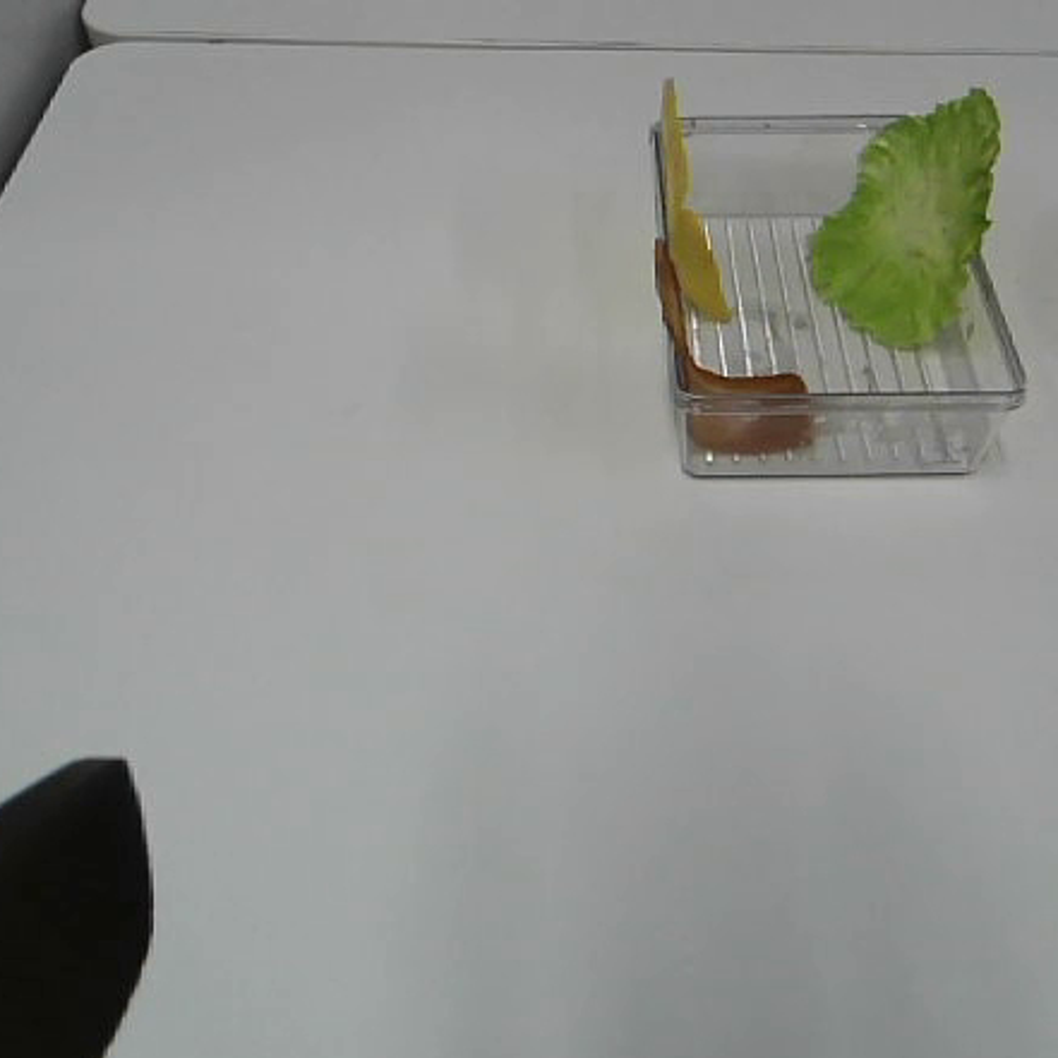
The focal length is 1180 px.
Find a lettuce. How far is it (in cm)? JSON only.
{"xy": [905, 217], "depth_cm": 51.1}
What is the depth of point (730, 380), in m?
0.500
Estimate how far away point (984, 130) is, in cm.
49.1
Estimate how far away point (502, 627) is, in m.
0.423
